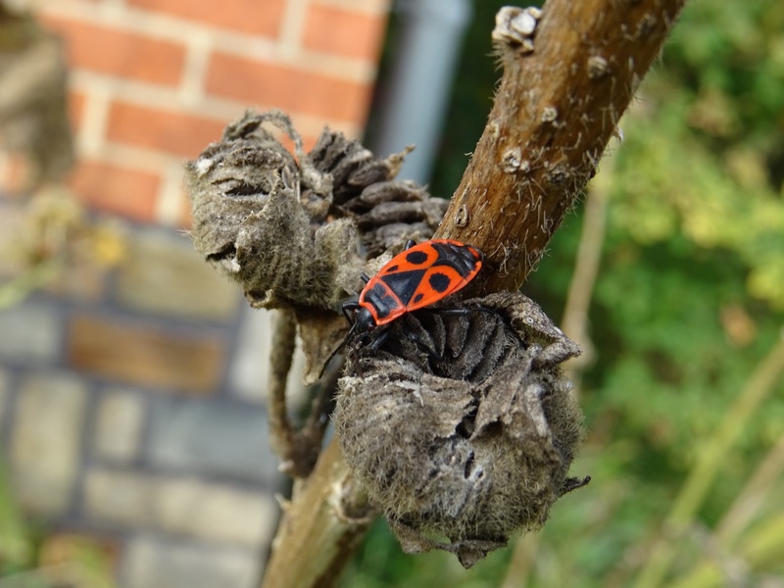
The estimated length of the red brick @ (x=288, y=88) is 0.21 metres.
In this image, the depth of the red brick @ (x=288, y=88) is roughly 1.66 metres.
